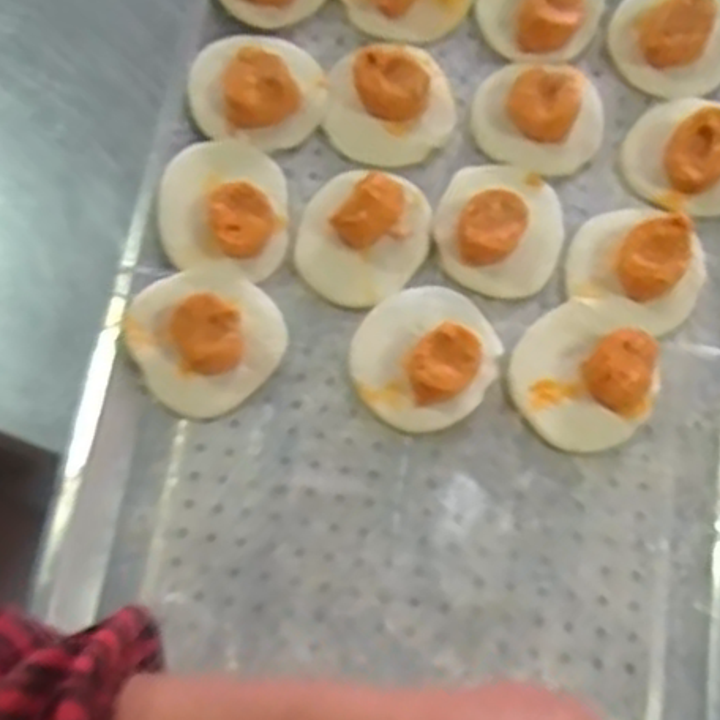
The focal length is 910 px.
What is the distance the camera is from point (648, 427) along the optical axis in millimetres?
523

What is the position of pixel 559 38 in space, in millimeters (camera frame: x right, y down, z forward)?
(124, -197, 625)

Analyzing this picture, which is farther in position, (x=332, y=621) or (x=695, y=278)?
(x=695, y=278)

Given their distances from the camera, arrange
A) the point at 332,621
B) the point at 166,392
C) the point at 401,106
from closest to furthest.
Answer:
the point at 332,621 < the point at 166,392 < the point at 401,106

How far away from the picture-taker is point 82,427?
1.682ft

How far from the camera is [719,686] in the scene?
0.45 m

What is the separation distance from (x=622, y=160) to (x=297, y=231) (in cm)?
20.6

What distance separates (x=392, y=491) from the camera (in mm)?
503

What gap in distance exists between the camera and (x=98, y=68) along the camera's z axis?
0.64 metres

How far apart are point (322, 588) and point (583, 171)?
308mm

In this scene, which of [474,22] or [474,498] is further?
[474,22]

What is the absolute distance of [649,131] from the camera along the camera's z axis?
1.977 feet

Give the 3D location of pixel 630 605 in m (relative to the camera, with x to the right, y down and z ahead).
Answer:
(0.143, 0.131, 0.475)

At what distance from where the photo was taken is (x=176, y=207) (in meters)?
0.56

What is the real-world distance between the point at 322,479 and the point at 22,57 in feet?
1.17

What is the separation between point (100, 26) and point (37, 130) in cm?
9.1

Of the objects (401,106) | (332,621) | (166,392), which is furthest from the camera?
(401,106)

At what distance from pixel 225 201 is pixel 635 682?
0.35 meters

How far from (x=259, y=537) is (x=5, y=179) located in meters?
0.29

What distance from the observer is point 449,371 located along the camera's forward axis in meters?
0.51

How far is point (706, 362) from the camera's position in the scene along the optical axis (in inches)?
20.99

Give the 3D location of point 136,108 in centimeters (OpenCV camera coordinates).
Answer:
(-14.6, -15.8, 61.7)
